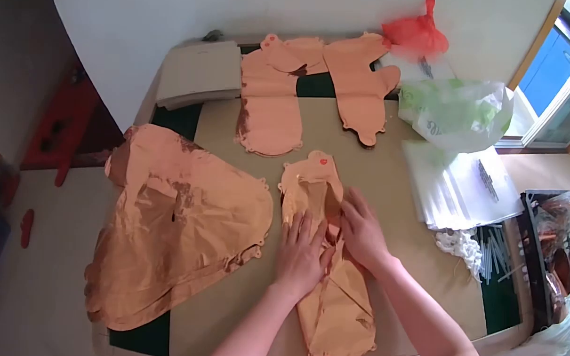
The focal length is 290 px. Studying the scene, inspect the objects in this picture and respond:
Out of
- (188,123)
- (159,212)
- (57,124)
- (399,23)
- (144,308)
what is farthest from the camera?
(57,124)

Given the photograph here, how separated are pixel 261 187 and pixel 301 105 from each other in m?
0.247

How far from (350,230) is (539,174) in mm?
1783

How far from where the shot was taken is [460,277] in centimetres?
46.9

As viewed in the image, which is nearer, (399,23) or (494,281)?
(494,281)

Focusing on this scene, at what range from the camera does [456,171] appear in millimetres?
574

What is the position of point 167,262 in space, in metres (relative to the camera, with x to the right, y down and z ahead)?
(-0.224, 0.160, 0.499)

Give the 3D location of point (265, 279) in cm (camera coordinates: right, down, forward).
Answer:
(-3.6, 17.7, 48.2)

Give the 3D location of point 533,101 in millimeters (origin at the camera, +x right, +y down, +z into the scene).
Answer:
(2061, -632, 1680)

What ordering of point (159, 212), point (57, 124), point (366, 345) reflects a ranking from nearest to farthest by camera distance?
1. point (366, 345)
2. point (159, 212)
3. point (57, 124)

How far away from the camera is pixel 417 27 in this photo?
78.6cm

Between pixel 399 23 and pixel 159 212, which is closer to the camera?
pixel 159 212

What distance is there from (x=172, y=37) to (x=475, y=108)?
0.975 metres

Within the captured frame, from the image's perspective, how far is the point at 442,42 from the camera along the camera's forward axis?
800 millimetres

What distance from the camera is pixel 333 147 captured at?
622 mm

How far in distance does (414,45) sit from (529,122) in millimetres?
1843

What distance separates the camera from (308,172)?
1.910 feet

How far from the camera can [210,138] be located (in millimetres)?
637

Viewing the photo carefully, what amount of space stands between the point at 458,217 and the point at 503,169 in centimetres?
22.5

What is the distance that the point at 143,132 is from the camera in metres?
0.651

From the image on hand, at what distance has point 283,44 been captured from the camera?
80.8 cm

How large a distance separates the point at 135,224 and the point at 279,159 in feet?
1.099
